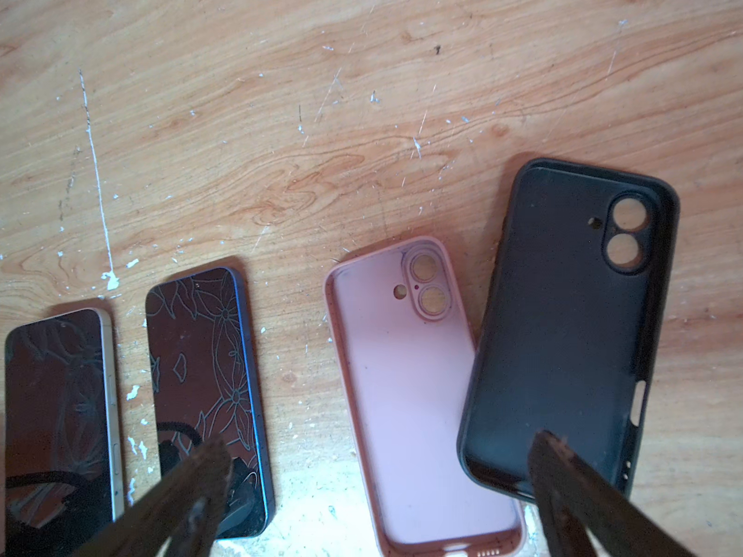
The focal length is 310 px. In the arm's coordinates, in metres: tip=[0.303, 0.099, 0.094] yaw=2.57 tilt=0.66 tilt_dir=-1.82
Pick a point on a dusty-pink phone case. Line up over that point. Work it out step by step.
Dusty-pink phone case: pixel (419, 400)
Where the gripper would land: (417, 394)
Gap right in the picture ≈ 0.001 m
Gap up in the picture ≈ -0.003 m
Picture right, in the arm's axes = (cos(yaw), sin(yaw)) = (cos(2.57), sin(2.57)) = (-0.841, 0.541)
Picture up, in the arm's axes = (-sin(yaw), cos(yaw)) = (-0.541, -0.841)
Move = gap right · picture right + gap up · picture up = 0.001 · (-0.841, 0.541) + (-0.003) · (-0.541, -0.841) = (0.001, 0.003) m
Goal = tip + move = (0.303, 0.099) + (0.001, 0.003) = (0.304, 0.102) m
Distance to move = √(0.001² + 0.003²) = 0.003 m
Lined up to begin with (within 0.02 m)? 0.003 < 0.02, so yes
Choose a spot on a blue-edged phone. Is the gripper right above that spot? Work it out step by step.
Blue-edged phone: pixel (206, 376)
Where the gripper would land: (417, 394)
Gap right in the picture ≈ -0.131 m
Gap up in the picture ≈ 0.004 m
Picture right, in the arm's axes = (cos(yaw), sin(yaw)) = (cos(2.57), sin(2.57)) = (-0.841, 0.541)
Picture up, in the arm's axes = (-sin(yaw), cos(yaw)) = (-0.541, -0.841)
Move = gap right · picture right + gap up · picture up = -0.131 · (-0.841, 0.541) + 0.004 · (-0.541, -0.841) = (0.108, -0.074) m
Goal = tip + move = (0.303, 0.099) + (0.108, -0.074) = (0.411, 0.025) m
Distance to move = √(0.108² + (-0.074)²) = 0.131 m
Lined up (within 0.02 m)? 0.131 ≥ 0.02, so no
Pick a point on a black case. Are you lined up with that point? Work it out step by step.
Black case: pixel (569, 308)
Where the gripper would land: (417, 394)
Gap right in the picture ≈ 0.077 m
Gap up in the picture ≈ 0.043 m
Picture right, in the arm's axes = (cos(yaw), sin(yaw)) = (cos(2.57), sin(2.57)) = (-0.841, 0.541)
Picture up, in the arm's axes = (-sin(yaw), cos(yaw)) = (-0.541, -0.841)
Move = gap right · picture right + gap up · picture up = 0.077 · (-0.841, 0.541) + 0.043 · (-0.541, -0.841) = (-0.088, 0.005) m
Goal = tip + move = (0.303, 0.099) + (-0.088, 0.005) = (0.215, 0.104) m
Distance to move = √((-0.088)² + 0.005²) = 0.088 m
Lined up (within 0.02 m)? 0.088 ≥ 0.02, so no
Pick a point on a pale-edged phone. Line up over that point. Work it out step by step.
Pale-edged phone: pixel (61, 405)
Where the gripper would land: (417, 394)
Gap right in the picture ≈ -0.250 m
Gap up in the picture ≈ -0.019 m
Picture right, in the arm's axes = (cos(yaw), sin(yaw)) = (cos(2.57), sin(2.57)) = (-0.841, 0.541)
Picture up, in the arm's axes = (-sin(yaw), cos(yaw)) = (-0.541, -0.841)
Move = gap right · picture right + gap up · picture up = -0.250 · (-0.841, 0.541) + (-0.019) · (-0.541, -0.841) = (0.221, -0.119) m
Goal = tip + move = (0.303, 0.099) + (0.221, -0.119) = (0.524, -0.020) m
Distance to move = √(0.221² + (-0.119)²) = 0.251 m
Lined up to begin with (within 0.02 m)? 0.251 ≥ 0.02, so no
